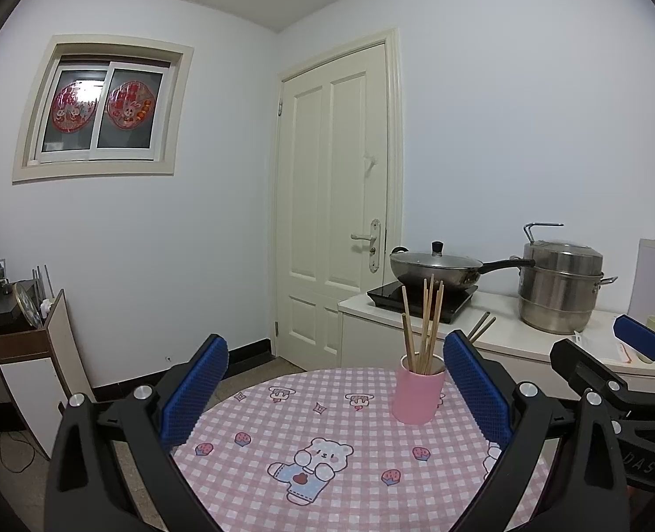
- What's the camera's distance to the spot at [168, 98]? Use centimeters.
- 119.4 centimeters
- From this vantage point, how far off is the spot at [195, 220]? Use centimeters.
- 144.8 centimeters
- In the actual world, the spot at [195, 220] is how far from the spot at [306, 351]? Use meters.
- 1.075 meters
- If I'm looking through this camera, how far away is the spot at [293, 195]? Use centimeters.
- 162.3 centimeters
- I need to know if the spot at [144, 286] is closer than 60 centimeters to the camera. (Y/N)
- N
